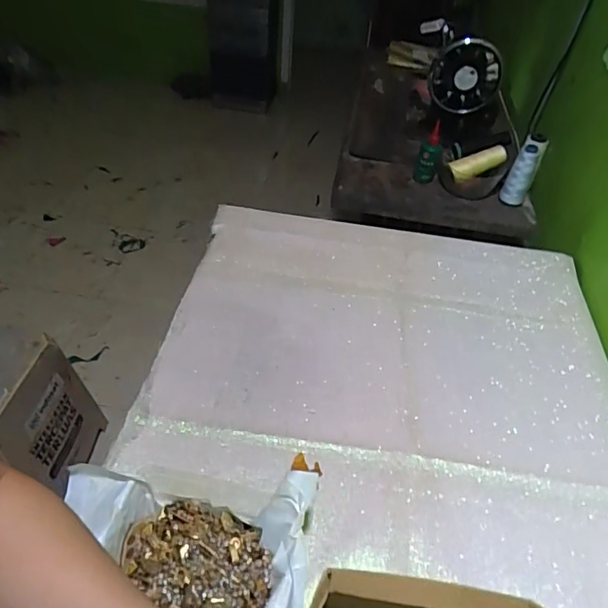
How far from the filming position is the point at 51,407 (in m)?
1.091

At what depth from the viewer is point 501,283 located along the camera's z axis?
76.7cm

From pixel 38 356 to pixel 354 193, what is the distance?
0.752 meters

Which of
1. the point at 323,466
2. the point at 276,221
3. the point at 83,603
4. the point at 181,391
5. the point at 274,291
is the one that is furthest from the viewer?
the point at 276,221

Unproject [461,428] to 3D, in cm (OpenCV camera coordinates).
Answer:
(18.9, 14.9, 59.0)

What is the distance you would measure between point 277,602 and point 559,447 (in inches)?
15.03

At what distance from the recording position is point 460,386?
0.635m

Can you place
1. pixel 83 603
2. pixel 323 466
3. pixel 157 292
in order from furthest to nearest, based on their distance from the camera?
pixel 157 292
pixel 323 466
pixel 83 603

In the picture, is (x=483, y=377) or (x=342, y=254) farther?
(x=342, y=254)

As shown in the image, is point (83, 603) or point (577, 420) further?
point (577, 420)

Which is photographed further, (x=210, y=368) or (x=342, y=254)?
(x=342, y=254)

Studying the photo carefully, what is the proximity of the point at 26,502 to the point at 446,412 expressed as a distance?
45.9 centimetres

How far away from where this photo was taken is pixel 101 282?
1.713 meters

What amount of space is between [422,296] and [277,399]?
29.2 cm

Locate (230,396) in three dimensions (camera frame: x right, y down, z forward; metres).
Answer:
(-0.091, 0.114, 0.606)

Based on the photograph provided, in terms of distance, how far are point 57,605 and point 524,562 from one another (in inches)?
16.85

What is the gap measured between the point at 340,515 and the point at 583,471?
11.22 inches

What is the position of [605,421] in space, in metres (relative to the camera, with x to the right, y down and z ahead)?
(0.372, 0.145, 0.607)

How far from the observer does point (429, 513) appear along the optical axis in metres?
0.519

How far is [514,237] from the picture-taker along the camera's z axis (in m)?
0.899

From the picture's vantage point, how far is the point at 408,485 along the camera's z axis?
0.538m

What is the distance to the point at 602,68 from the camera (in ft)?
2.666

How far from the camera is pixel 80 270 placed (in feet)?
5.739
